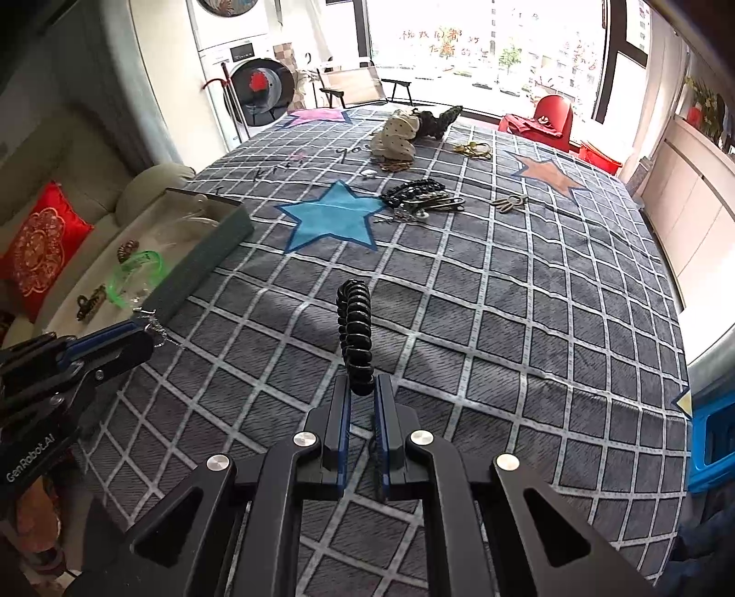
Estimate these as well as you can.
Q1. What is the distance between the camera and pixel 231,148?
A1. 1240 mm.

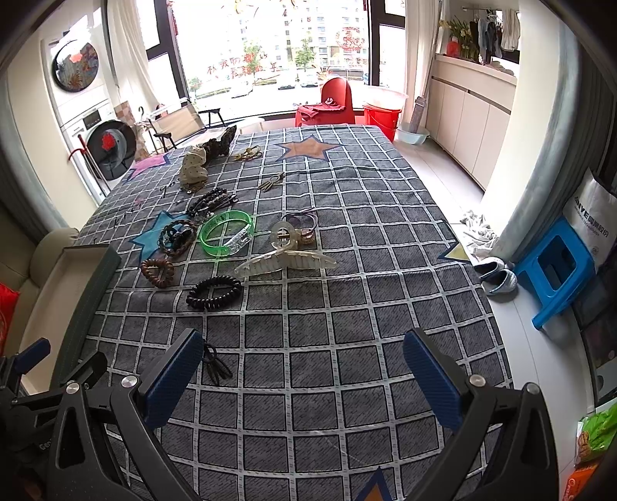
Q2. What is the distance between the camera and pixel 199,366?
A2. 201 mm.

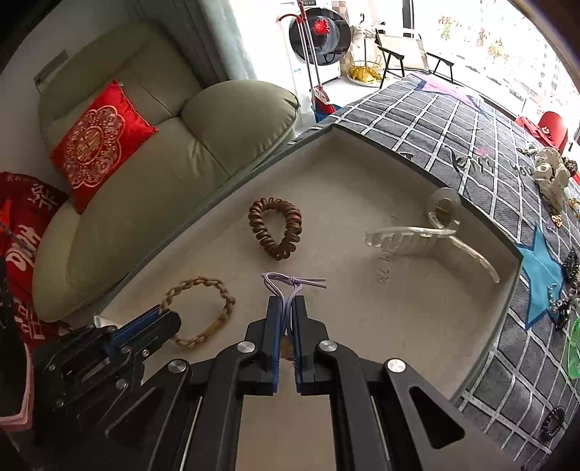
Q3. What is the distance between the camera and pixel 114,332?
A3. 111 mm.

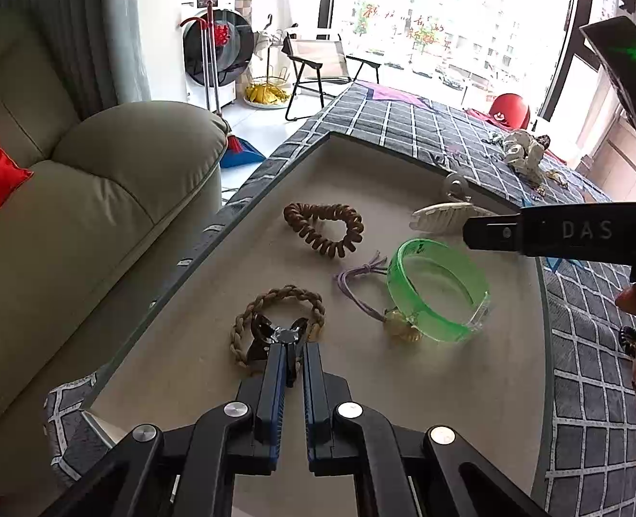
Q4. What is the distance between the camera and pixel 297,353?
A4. 134 mm.

